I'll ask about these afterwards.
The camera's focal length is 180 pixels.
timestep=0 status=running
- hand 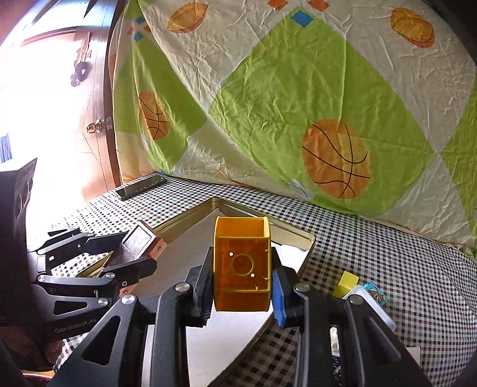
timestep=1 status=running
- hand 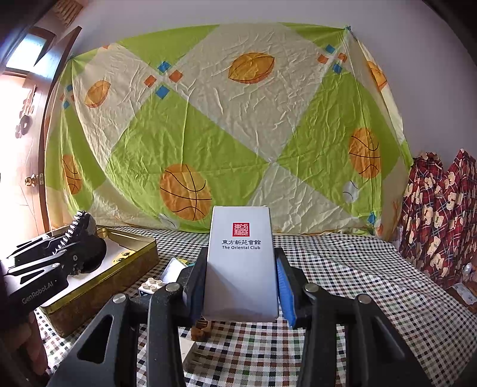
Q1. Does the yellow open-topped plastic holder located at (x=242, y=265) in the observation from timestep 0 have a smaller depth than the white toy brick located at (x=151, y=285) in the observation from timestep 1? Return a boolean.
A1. True

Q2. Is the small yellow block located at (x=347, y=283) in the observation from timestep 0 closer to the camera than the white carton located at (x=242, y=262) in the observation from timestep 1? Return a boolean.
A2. False

